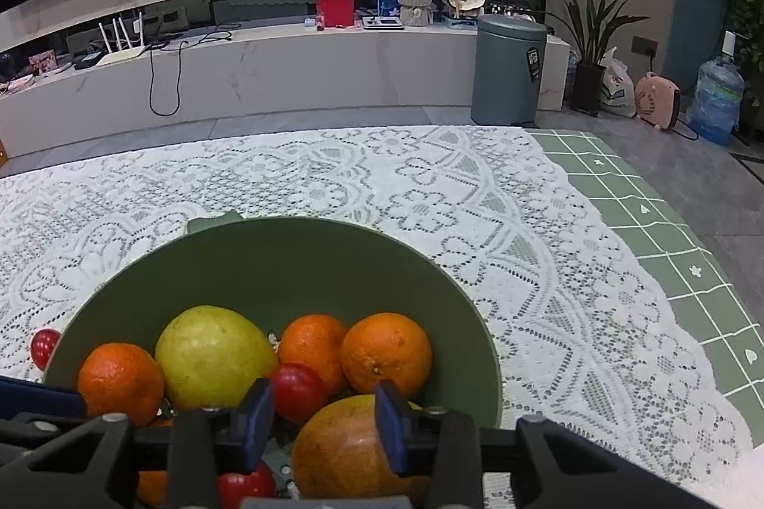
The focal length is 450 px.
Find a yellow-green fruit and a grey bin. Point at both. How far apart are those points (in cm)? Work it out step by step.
Yellow-green fruit: at (211, 354), depth ≈ 20.9 cm
Grey bin: at (509, 52), depth ≈ 124.4 cm
Offset in the image plane ≈ 103.4 cm
Depth offset = 124.4 - 20.9 = 103.5 cm
Total distance = √(offset in the image plane² + depth offset²) = √(103.4² + 103.5²) = 146.3 cm
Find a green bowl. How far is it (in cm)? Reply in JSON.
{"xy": [274, 270], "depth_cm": 25.2}
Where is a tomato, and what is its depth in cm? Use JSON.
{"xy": [300, 391], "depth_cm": 20.5}
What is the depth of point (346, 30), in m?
1.443
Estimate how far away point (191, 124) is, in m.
1.621
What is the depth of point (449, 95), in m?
1.587
